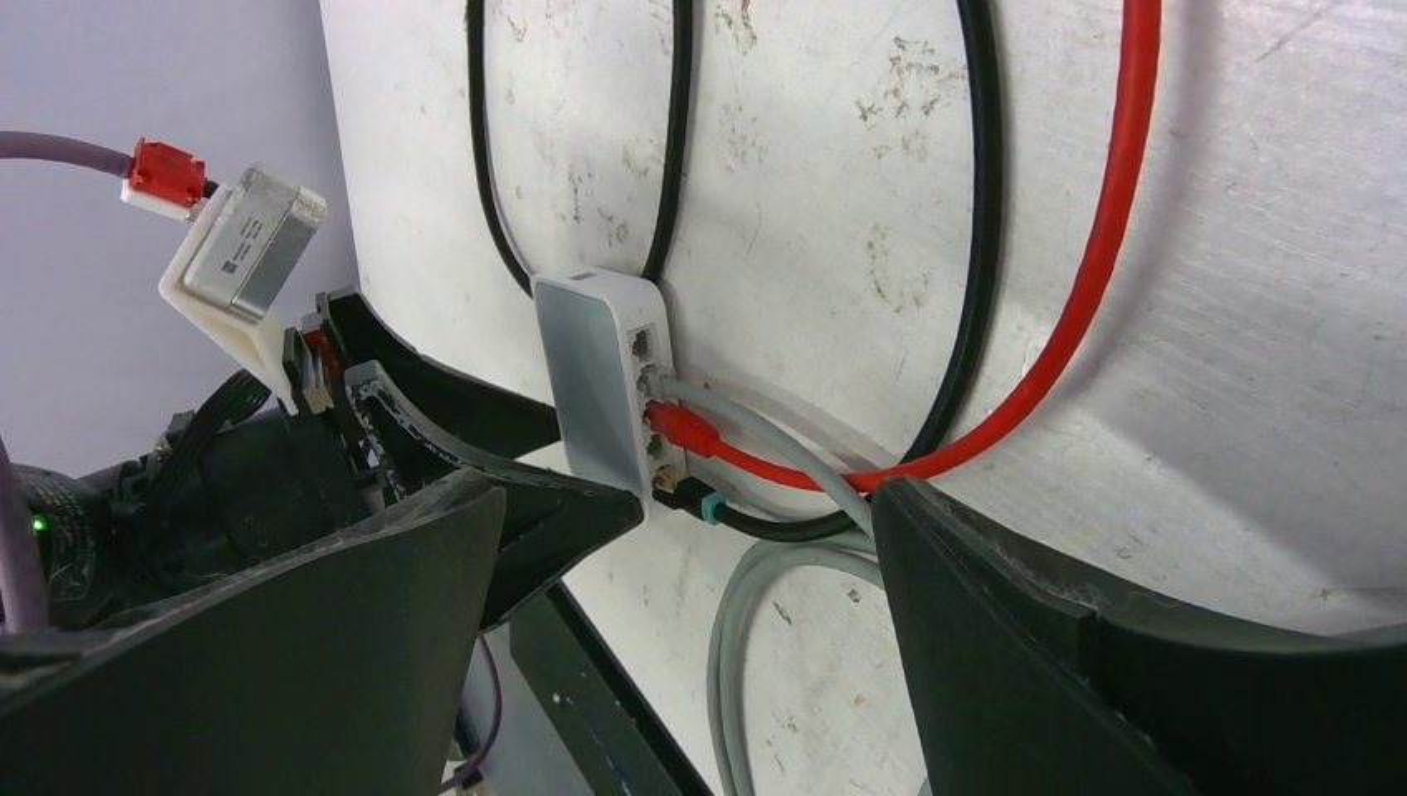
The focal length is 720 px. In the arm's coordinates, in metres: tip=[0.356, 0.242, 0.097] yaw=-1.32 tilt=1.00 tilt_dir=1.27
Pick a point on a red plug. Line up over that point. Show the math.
Red plug: at (671, 418)
Spot straight below the gripper: (933, 389)
Error right in the image ~ -0.099 m
Error up in the image ~ -0.042 m
Image right, in the arm's axes = (cos(yaw), sin(yaw)) = (cos(-1.32), sin(-1.32)) = (0.248, -0.969)
Image up, in the arm's axes = (-sin(yaw), cos(yaw)) = (0.969, 0.248)
Move = error right * image right + error up * image up = -0.099 * (0.248, -0.969) + (-0.042) * (0.969, 0.248) = (-0.065, 0.086) m
Target = tip + move = (0.356, 0.242) + (-0.065, 0.086) = (0.291, 0.328) m
Distance to move = sqrt((-0.065)**2 + 0.086**2) = 0.108 m
Already lined up (within 0.02 m)? 0.108 >= 0.02, so no
